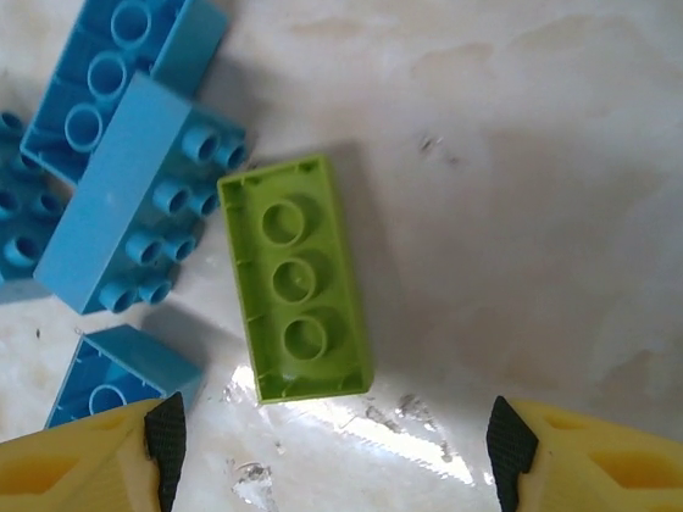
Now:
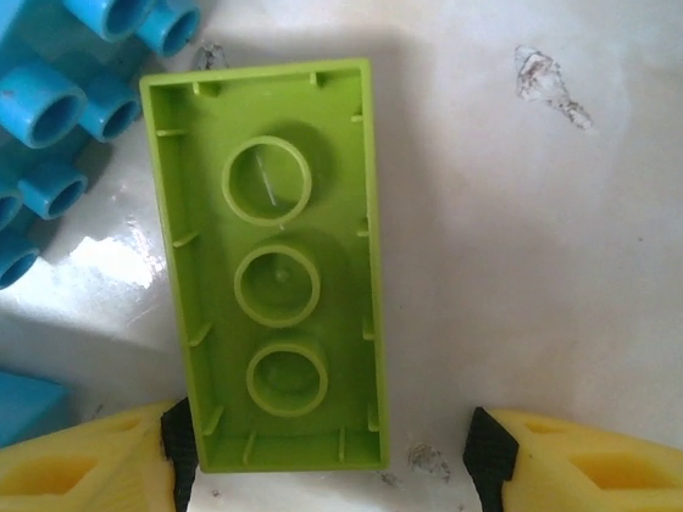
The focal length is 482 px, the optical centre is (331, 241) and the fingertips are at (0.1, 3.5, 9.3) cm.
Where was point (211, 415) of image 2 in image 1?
[263, 365]
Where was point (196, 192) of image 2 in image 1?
[248, 236]
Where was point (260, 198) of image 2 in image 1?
[280, 234]
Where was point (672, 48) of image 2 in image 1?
[502, 121]
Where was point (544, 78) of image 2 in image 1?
[434, 148]
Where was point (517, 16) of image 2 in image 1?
[412, 119]
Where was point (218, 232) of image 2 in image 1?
[261, 257]
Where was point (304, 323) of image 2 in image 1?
[309, 303]
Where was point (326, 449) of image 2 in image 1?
[330, 384]
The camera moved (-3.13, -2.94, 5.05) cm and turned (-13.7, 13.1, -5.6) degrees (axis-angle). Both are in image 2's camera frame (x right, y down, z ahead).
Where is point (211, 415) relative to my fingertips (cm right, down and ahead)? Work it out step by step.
Same point in image 1: (263, 365)
Lens distortion: small
Without the rotation = (263, 365) rotated by (13.7, -13.1, 5.6) degrees = (142, 238)
Parallax in y = 238 - 415 = -177 px
Pixels from centre = 238 - 241 = -3 px
Depth = (focal length * move down - pixels from centre * move ahead) / parallax = (482 * (-2.94) - (-3) * 5.05) / (-177) = (-1417.08 - (-15.15)) / (-177) = -1401.93 / (-177) = 7.9 cm
Right of the camera = (x - centre x) * depth / focal length = (211 - 331) * 7.9 / 482 = -2.0 cm
Down from the camera = (y - centre y) * depth / focal length = (415 - 241) * 7.9 / 482 = 2.9 cm
From the fingertips = (right, down, depth) - fingertips = (-2.0, 2.9, 7.9) - (0.1, 3.5, 9.3) = (-2.1, -0.6, -1.4) cm
Between the fingers? maybe
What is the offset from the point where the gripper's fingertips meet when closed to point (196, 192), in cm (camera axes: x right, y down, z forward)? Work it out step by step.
Same point in image 1: (248, 236)
Lens distortion: small
Without the rotation = (248, 236) rotated by (13.7, -13.1, 5.6) degrees = (129, 98)
Parallax in y = 98 - 192 = -94 px
Pixels from centre = 98 - 241 = -143 px
Depth = (focal length * move down - pixels from centre * move ahead) / parallax = (482 * (-2.94) - (-143) * 5.05) / (-94) = (-1417.08 - (-722.15)) / (-94) = -694.93 / (-94) = 7.4 cm
Right of the camera = (x - centre x) * depth / focal length = (196 - 331) * 7.4 / 482 = -2.1 cm
Down from the camera = (y - centre y) * depth / focal length = (192 - 241) * 7.4 / 482 = -0.8 cm
From the fingertips = (right, down, depth) - fingertips = (-2.1, -0.8, 7.4) - (0.1, 3.5, 9.3) = (-2.2, -4.3, -1.9) cm
Between the fingers? no
